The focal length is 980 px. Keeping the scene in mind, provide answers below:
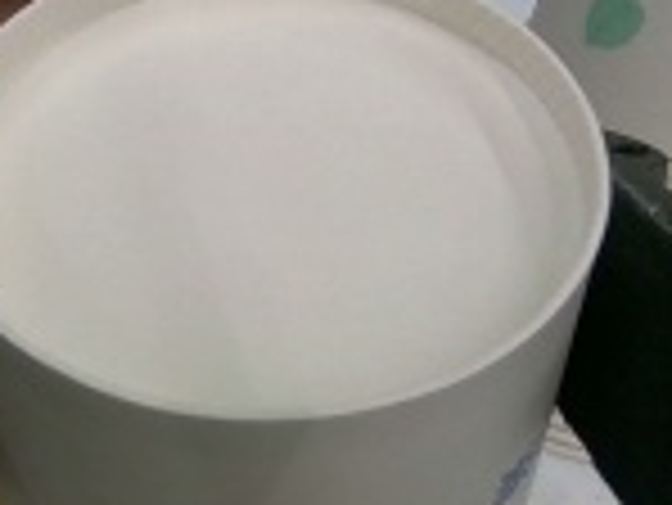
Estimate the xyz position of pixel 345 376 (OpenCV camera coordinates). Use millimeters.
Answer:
(0, 10, 78)

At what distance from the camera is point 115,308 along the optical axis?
0.079 metres

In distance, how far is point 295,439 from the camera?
2.84 inches

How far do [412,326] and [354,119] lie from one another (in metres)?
0.022

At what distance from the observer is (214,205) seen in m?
0.085

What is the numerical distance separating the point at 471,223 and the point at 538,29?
138 mm

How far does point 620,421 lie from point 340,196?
3.3 centimetres

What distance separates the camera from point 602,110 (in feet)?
0.668

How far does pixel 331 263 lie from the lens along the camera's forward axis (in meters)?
0.083

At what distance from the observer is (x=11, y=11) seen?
20.6 centimetres

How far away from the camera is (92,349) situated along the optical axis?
0.250ft

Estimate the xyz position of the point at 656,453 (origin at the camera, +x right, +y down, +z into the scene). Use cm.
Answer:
(2.7, 1.7, 8.9)

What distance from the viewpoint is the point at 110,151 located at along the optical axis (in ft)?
0.286

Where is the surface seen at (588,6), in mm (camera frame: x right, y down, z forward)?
(47, -47, 198)

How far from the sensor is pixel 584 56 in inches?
7.96
